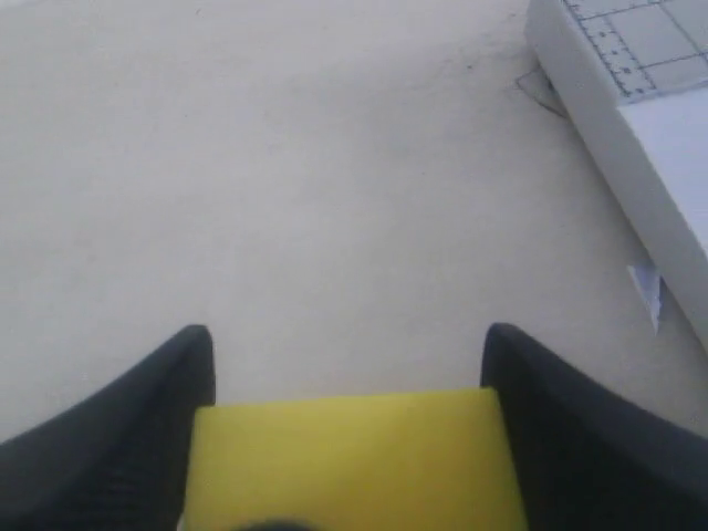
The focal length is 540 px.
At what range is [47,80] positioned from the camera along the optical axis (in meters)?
0.306

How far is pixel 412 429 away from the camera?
10.3 centimetres

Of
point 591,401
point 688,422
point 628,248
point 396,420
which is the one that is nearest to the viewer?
point 591,401

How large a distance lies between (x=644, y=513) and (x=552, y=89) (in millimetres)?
206

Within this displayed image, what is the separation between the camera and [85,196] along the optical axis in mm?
249

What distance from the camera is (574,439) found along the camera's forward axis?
7.9 cm

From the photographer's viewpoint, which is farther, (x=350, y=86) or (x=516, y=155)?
(x=350, y=86)

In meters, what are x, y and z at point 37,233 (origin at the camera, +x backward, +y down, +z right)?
(-0.241, -0.003, -0.138)

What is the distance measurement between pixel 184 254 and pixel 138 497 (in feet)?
0.473

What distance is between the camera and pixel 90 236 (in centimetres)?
23.5

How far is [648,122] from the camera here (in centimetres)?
16.7

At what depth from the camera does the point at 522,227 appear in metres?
0.200

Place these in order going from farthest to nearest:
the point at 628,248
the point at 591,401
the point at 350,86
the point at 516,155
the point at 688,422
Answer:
the point at 350,86
the point at 516,155
the point at 628,248
the point at 688,422
the point at 591,401

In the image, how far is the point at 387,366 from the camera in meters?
0.180

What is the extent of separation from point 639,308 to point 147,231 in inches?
7.42

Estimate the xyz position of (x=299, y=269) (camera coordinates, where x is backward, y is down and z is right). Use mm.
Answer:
(-207, 11, -20)

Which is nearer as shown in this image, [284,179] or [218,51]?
[284,179]

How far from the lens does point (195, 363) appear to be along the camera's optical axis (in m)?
0.109

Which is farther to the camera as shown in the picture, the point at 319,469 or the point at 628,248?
the point at 628,248

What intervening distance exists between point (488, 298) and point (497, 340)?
3.08 inches

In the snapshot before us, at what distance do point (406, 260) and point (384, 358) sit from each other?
3.9 cm

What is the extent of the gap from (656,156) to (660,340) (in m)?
0.056

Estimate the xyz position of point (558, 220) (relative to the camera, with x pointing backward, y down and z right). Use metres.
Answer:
(-0.199, -0.007, 0.075)
